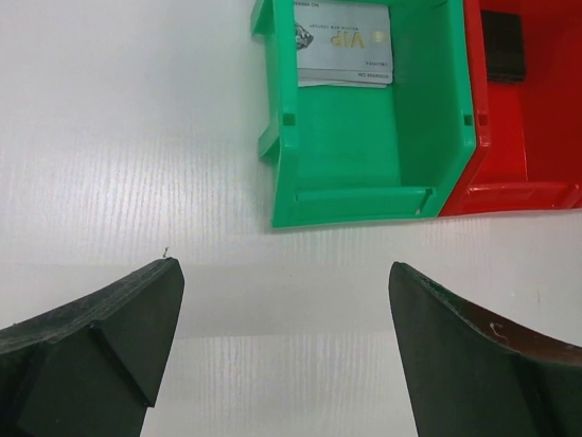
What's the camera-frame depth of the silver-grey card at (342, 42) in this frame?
30.8 centimetres

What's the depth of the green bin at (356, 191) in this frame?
26.2 centimetres

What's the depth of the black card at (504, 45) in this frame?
33.5 centimetres

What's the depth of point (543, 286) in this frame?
34.5 centimetres

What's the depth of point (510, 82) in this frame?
34.1 centimetres

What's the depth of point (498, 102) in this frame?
34.4 centimetres

